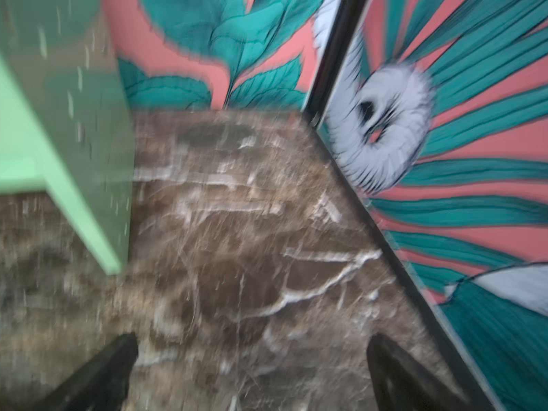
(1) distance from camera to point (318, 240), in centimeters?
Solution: 27.6cm
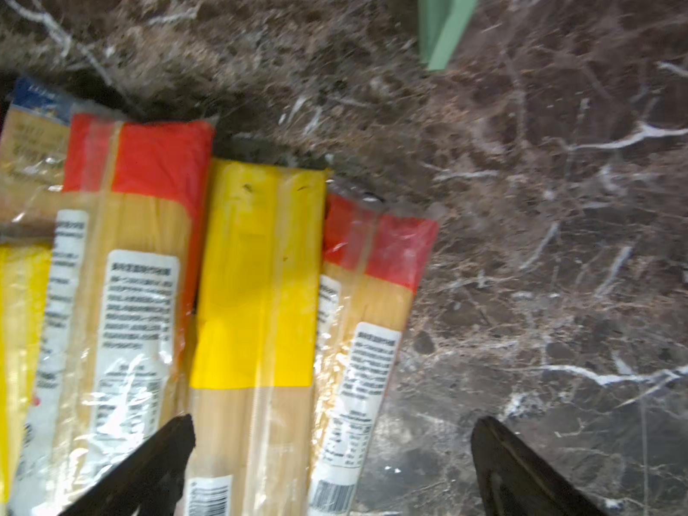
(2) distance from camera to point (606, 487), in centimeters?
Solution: 21.8cm
